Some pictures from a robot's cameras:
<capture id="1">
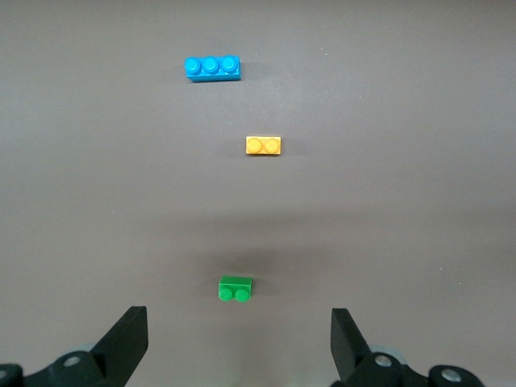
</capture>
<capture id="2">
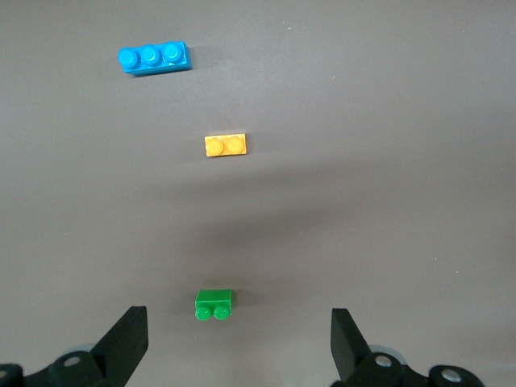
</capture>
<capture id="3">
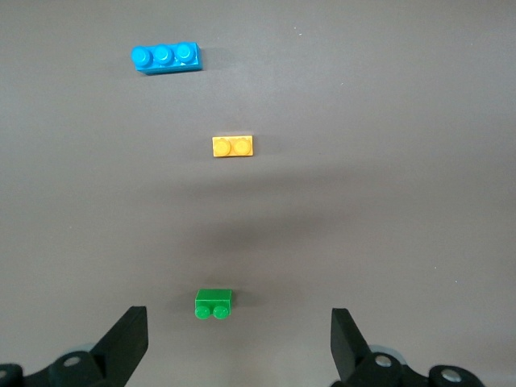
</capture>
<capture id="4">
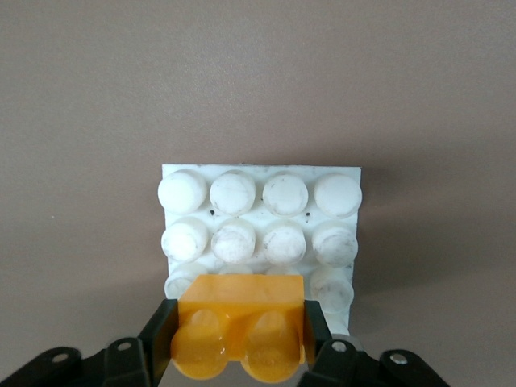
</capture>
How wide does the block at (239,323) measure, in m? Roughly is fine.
0.06
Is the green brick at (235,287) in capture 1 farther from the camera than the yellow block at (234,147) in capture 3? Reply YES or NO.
YES
